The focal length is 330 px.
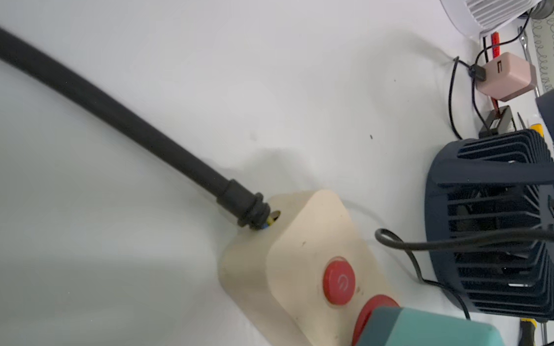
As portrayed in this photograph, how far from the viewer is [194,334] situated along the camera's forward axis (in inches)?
4.59

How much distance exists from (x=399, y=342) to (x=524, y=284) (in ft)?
0.473

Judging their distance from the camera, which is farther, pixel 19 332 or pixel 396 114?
pixel 396 114

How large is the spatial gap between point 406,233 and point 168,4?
0.171 metres

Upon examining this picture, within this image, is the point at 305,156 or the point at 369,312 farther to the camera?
the point at 305,156

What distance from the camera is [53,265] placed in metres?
0.099

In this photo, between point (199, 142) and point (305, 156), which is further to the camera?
point (305, 156)

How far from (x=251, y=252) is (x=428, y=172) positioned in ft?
0.563

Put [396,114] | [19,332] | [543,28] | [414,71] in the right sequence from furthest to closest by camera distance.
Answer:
[543,28] > [414,71] > [396,114] > [19,332]

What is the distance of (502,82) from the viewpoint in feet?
0.994

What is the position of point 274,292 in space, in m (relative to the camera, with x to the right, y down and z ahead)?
(0.000, 0.035, 0.105)

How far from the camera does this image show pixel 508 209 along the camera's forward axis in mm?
189

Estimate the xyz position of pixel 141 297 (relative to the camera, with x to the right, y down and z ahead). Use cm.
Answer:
(-4.0, 3.6, 11.0)

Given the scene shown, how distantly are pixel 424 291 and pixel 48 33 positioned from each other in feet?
0.717

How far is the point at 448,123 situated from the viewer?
10.55 inches

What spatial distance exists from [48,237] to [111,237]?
0.014 m

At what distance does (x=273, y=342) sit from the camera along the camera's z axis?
130 mm

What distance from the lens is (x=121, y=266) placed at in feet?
0.355

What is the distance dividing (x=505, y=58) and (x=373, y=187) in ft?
0.762

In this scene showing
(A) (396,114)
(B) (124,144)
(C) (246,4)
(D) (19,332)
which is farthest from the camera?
(A) (396,114)

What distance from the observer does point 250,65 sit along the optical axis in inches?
5.88

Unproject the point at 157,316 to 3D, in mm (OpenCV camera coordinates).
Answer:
(-36, 42, 111)

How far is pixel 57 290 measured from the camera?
0.324 feet
